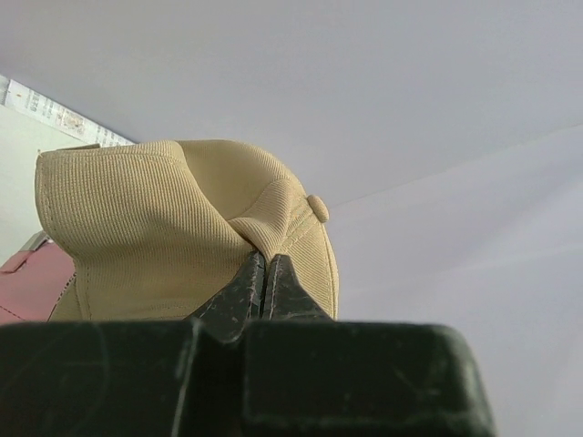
Q1. Check whether the distance from the camera to the spot at (489, 333) is below 40 centimetres.
(A) No
(B) Yes
A1. A

Q2. In the actual world, the spot at (489, 333) is how far from the spot at (229, 302)?
(A) 159.0 centimetres
(B) 79.3 centimetres
(C) 39.6 centimetres
(D) 19.8 centimetres
A2. B

Q3. Camera-to-spot at (346, 93) range?
(A) 29.7 centimetres
(B) 42.3 centimetres
(C) 60.4 centimetres
A3. C

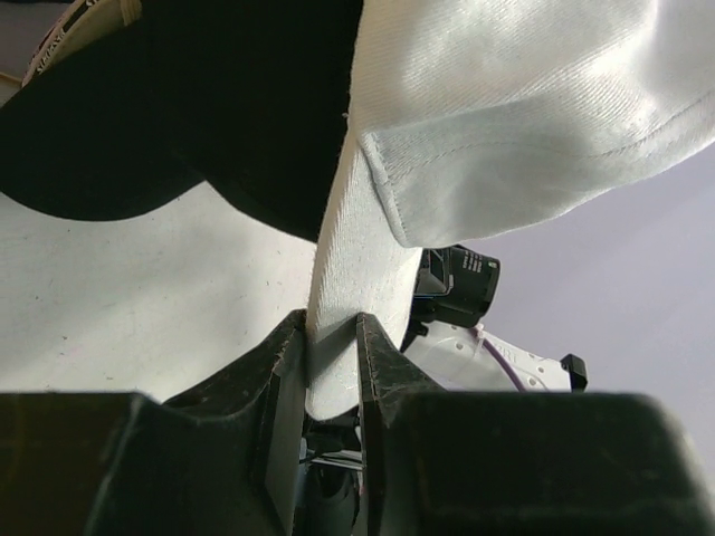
Q4. Check whether the distance from the camera to the spot at (287, 309) is below 100 centimetres.
(A) No
(B) Yes
A4. B

Q5. In the actual world, the spot at (151, 362) is how far from the spot at (163, 395)?
(A) 2.1 centimetres
(B) 1.0 centimetres
(C) 4.2 centimetres
(D) 0.5 centimetres
A5. C

Q6. Camera-to-spot at (163, 395) range?
(A) 37.5 centimetres
(B) 67.5 centimetres
(C) 20.9 centimetres
A6. A

